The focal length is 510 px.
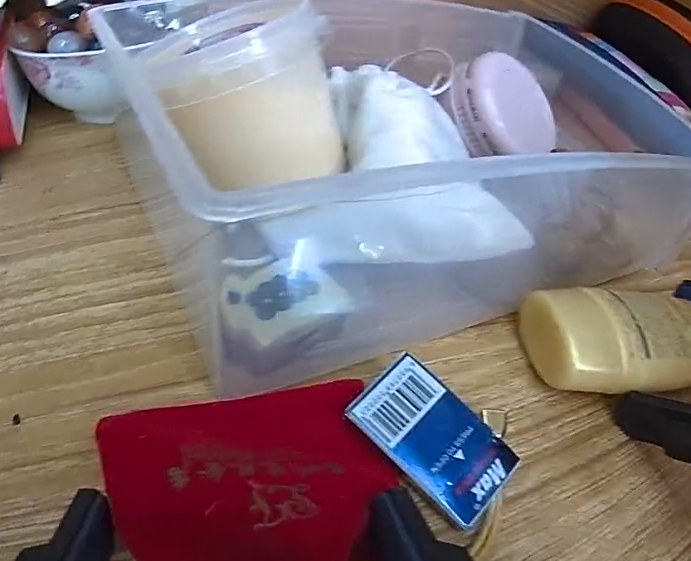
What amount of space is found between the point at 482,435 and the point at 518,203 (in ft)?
0.20

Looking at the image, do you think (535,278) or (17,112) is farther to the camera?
(17,112)

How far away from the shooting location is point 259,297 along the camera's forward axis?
0.11 metres

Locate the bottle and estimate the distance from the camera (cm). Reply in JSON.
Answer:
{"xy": [617, 339], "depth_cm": 15.8}

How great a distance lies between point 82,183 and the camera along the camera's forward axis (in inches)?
7.89

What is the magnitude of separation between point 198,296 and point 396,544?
7.3 cm

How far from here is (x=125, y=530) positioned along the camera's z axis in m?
0.10

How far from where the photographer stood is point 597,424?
161 mm

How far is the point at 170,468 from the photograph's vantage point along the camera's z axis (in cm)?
10.5

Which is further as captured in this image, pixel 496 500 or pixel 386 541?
pixel 496 500

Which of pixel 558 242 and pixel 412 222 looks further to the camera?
pixel 558 242

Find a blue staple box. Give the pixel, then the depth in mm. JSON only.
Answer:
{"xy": [436, 452], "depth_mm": 122}

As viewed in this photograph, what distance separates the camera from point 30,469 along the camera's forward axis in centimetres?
10.9

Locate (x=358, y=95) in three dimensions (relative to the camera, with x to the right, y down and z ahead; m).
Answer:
(0.007, -0.070, 0.185)

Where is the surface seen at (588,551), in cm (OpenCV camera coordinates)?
(7.8, 7.5, 12.5)

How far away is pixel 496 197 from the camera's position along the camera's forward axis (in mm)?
122

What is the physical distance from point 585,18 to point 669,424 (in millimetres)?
420

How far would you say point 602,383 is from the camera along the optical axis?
0.15 metres

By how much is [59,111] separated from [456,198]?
239 mm

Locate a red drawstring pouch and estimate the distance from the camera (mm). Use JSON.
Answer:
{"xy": [245, 496], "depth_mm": 102}
